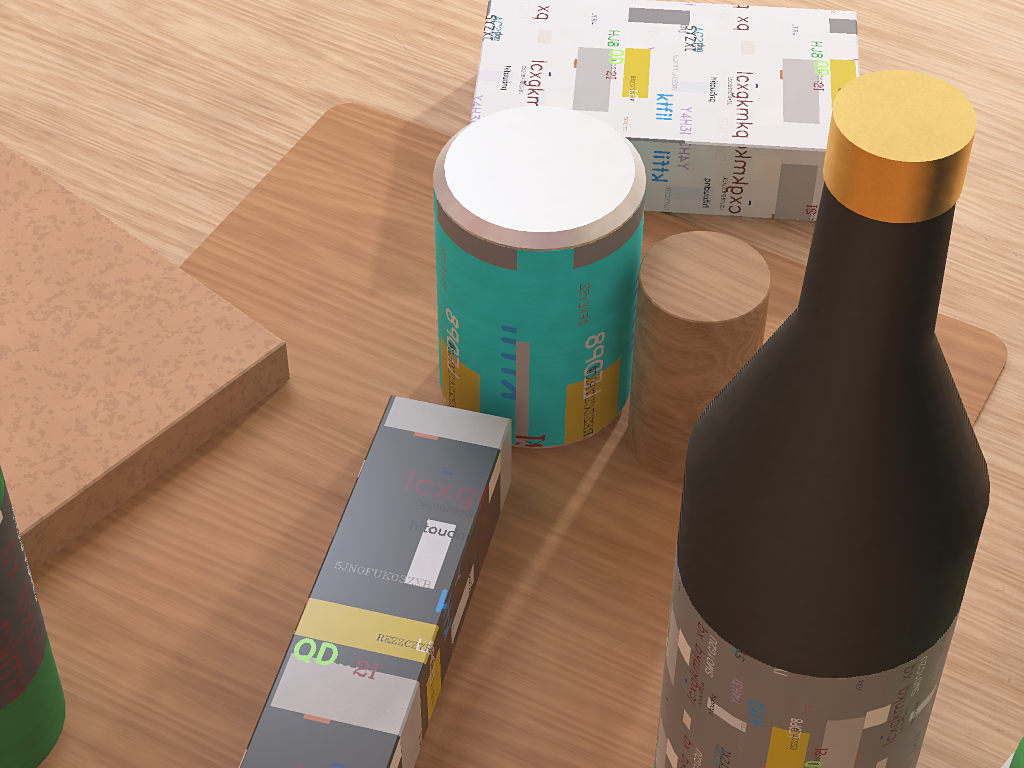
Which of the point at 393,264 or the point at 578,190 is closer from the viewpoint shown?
the point at 578,190

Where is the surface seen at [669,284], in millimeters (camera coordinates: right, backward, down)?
(54, -697, -34)

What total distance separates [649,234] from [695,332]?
0.517 ft

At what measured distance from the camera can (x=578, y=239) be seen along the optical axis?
681 mm

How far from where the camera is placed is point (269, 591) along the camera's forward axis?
714 mm

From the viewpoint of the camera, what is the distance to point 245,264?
2.712 feet

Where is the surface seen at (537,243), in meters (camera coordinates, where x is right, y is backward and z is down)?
(0.009, -0.680, -0.047)

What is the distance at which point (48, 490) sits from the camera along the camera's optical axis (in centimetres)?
71.7

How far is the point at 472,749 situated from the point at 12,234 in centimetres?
29.2

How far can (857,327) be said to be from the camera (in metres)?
0.451

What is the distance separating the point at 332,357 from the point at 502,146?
0.128 meters

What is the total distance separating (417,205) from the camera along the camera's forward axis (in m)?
0.851

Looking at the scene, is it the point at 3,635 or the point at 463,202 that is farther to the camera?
the point at 463,202

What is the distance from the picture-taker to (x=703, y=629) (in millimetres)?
524

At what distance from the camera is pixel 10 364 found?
758mm

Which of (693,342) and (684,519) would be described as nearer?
(684,519)
